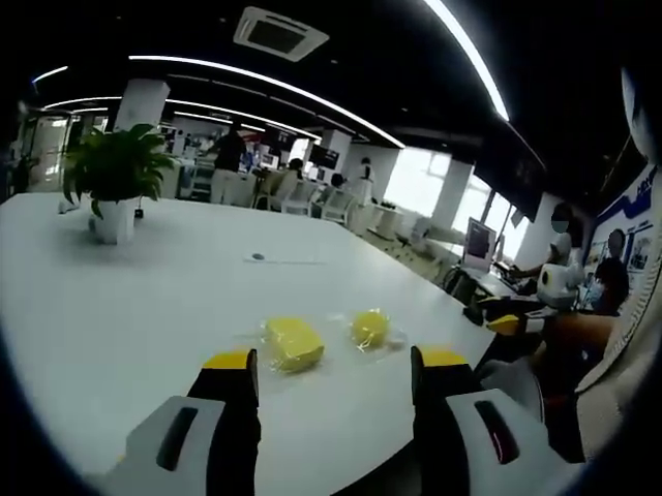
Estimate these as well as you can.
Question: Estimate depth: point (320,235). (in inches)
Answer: 42.8 inches

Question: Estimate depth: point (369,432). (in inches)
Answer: 8.9 inches

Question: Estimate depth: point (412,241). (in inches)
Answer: 184.4 inches

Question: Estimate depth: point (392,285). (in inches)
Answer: 30.0 inches

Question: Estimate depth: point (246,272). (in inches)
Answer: 21.2 inches

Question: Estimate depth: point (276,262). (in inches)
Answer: 25.4 inches

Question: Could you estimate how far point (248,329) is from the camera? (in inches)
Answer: 14.1 inches

